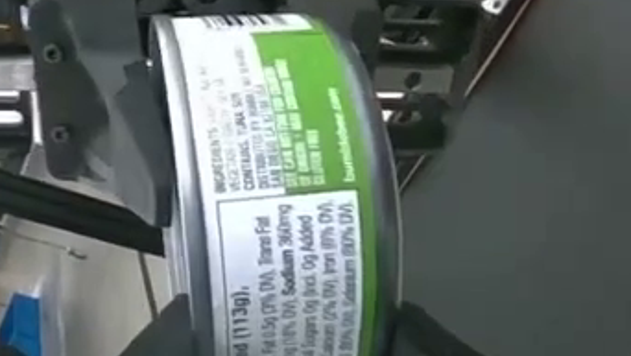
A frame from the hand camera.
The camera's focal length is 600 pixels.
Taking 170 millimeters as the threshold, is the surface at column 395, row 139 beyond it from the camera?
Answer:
Yes.
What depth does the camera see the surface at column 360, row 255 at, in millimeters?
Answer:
90 millimeters.
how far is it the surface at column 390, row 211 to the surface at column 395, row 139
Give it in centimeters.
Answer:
13.7 centimeters.
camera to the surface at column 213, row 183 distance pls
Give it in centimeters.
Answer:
8.6 centimeters.
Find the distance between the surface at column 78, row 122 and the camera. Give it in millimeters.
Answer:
172 millimeters.
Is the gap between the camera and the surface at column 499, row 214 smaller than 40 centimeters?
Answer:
No.
